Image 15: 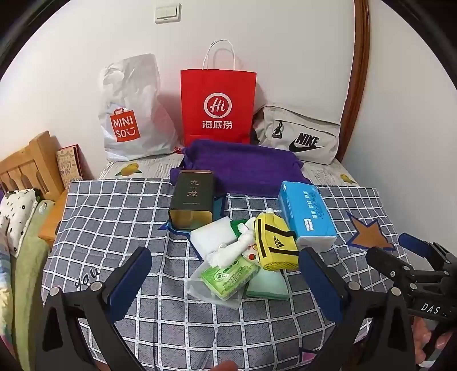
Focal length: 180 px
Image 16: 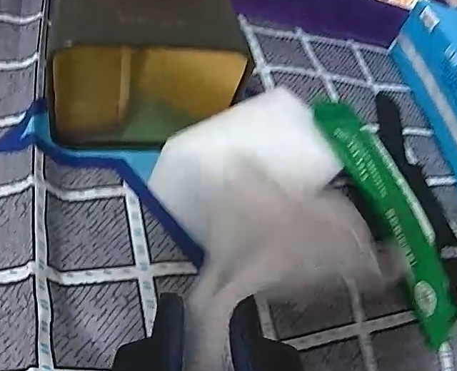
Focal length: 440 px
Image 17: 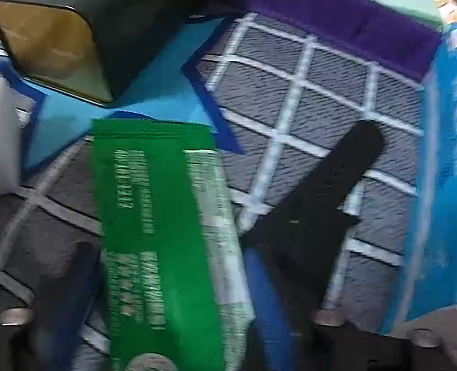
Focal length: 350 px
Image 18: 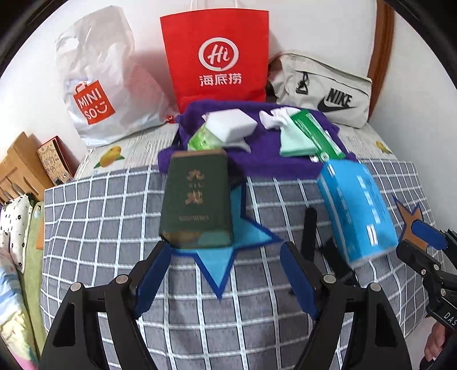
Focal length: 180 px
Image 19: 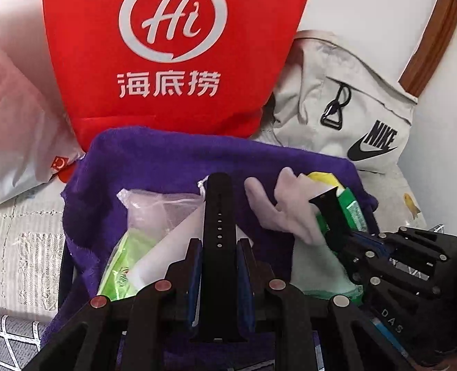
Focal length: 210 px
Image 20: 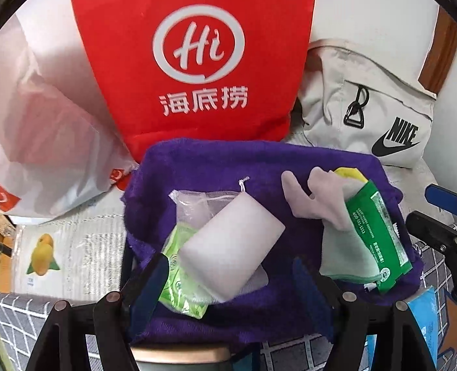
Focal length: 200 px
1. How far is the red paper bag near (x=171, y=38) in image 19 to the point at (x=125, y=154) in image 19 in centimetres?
12.5
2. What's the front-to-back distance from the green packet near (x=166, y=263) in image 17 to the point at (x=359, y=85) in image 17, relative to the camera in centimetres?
6.9
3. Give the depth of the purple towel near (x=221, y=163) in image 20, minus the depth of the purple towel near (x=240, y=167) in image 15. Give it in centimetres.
-25.6
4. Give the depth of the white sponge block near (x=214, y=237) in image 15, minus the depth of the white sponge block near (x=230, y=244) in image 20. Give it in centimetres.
15.3
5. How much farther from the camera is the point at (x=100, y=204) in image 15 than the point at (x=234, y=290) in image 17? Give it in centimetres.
23.6
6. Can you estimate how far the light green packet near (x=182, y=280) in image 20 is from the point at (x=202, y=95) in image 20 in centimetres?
18.4
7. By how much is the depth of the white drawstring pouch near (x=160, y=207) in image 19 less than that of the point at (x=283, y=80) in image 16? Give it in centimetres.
9.2
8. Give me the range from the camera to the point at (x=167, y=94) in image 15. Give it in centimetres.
54.6
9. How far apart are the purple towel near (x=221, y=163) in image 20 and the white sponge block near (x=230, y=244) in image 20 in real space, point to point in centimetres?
13.2
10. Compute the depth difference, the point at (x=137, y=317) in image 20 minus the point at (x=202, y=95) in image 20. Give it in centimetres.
-13.9
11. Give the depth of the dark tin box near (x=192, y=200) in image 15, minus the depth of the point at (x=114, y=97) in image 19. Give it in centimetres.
14.1
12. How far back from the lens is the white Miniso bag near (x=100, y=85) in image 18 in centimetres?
21.7
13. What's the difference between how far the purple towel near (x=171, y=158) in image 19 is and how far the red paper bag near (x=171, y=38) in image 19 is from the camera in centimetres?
8.1
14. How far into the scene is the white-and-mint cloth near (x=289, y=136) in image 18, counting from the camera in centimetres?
29.8
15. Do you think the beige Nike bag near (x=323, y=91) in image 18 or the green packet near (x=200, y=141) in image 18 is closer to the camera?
green packet
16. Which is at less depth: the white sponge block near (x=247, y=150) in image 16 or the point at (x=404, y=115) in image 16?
white sponge block near (x=247, y=150) in image 16
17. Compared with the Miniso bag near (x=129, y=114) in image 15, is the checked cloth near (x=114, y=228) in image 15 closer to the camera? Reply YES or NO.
YES
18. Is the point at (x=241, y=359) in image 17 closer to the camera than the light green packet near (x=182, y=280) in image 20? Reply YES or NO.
YES
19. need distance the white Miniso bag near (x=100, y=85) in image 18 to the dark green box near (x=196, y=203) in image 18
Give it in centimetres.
30.3
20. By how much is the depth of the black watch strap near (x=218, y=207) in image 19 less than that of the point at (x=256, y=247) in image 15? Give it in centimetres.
12.0
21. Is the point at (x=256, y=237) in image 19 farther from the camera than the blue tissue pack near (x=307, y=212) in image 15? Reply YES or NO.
NO
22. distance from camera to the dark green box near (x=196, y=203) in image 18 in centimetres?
18.8
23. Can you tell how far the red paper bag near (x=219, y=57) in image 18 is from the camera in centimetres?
29.0
